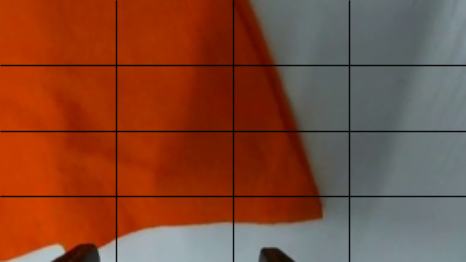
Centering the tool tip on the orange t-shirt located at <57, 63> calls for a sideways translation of 0.042 m to the left.
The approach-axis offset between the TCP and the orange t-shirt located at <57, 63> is 0.055 m.
